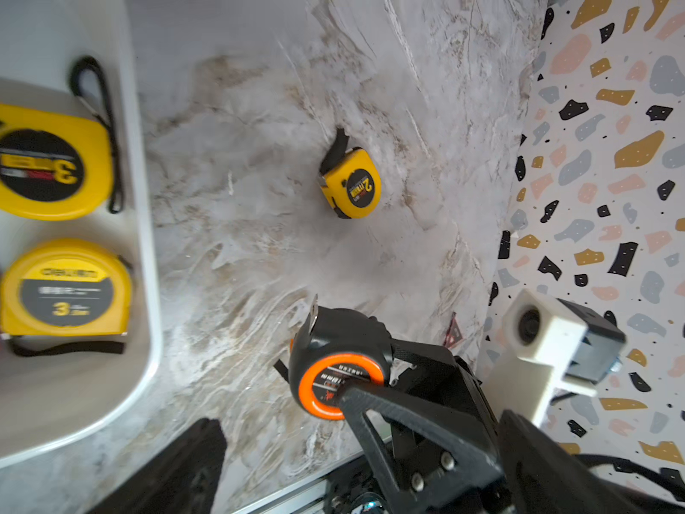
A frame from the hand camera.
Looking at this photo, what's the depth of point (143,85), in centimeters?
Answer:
It's roughly 20.6 centimeters from the lens.
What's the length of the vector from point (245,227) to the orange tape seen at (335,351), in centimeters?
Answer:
It comes to 16.0 centimeters.
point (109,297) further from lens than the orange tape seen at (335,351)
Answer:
yes
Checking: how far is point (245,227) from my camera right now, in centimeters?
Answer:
I'd estimate 25.8 centimeters.
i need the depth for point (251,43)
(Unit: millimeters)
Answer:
Roughly 238 millimeters.
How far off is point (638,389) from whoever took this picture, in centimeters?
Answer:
Roughly 41.7 centimeters from the viewpoint.
